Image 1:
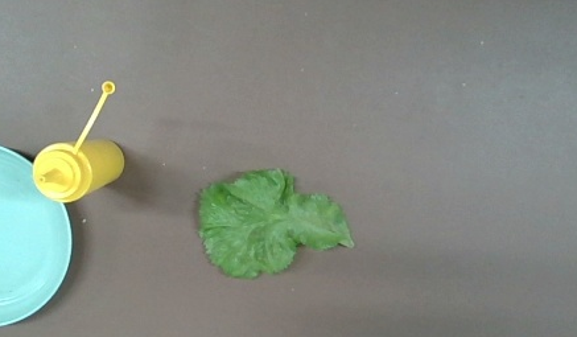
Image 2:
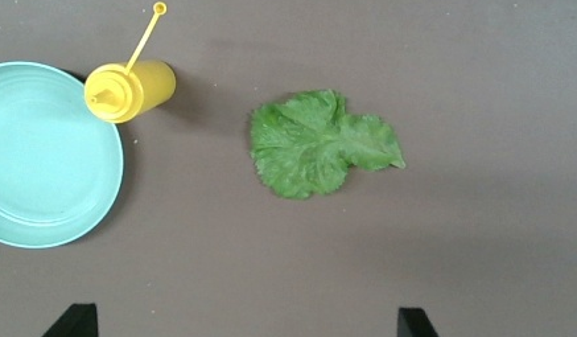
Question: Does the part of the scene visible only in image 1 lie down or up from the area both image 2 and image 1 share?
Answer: up

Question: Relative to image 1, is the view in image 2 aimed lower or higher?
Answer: lower

